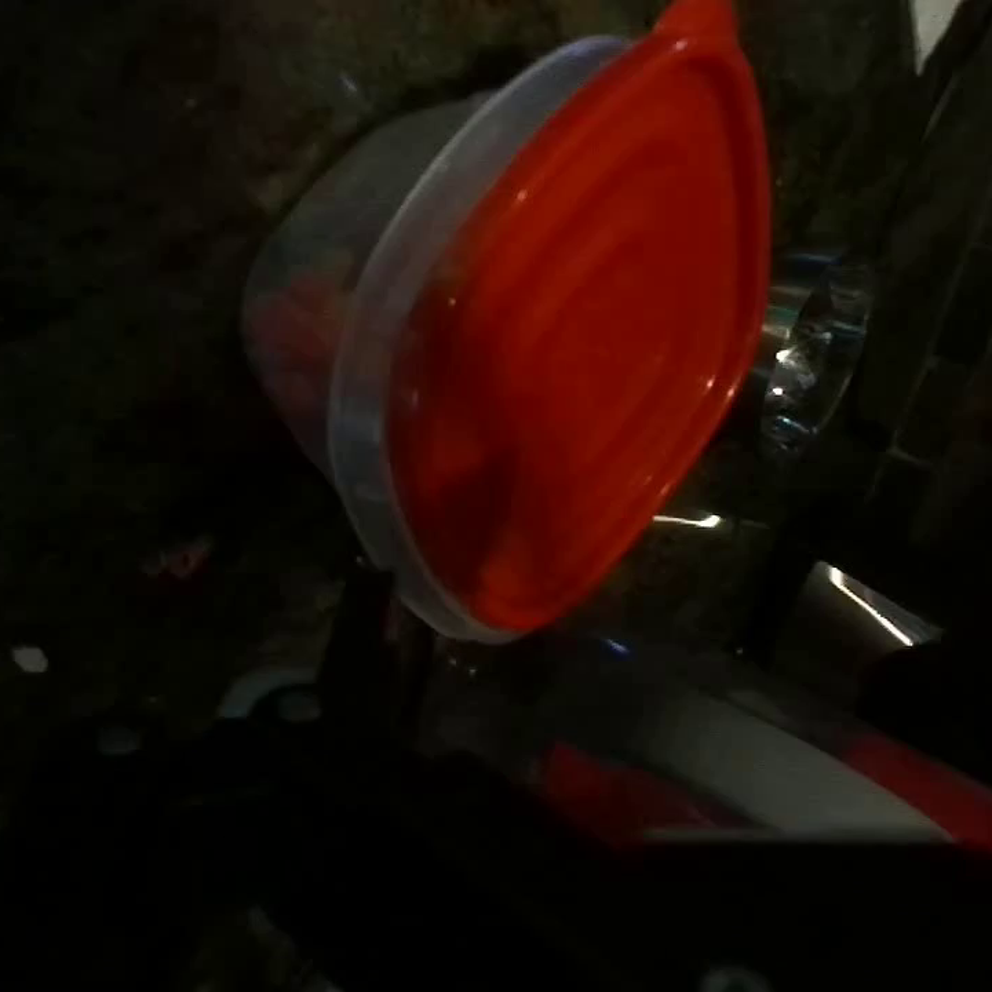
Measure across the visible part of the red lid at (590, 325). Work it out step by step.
Real size ≈ 15.6 cm
Edges: (423, 557), (756, 97)
Size in the image = √((756 − 423)² + (557 − 97)²) = 568 px
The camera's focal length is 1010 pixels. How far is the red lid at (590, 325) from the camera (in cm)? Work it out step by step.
Distance from the camera = focal length × real size ÷ size in the image = 1010 × 15.6 ÷ 568 = 27.7 cm
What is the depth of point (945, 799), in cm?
31.3
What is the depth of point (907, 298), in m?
0.807
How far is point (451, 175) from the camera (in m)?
0.225
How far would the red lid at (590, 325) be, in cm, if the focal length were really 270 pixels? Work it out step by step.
Distance from the camera = focal length × real size ÷ size in the image = 270 × 15.6 ÷ 568 = 7.4 cm
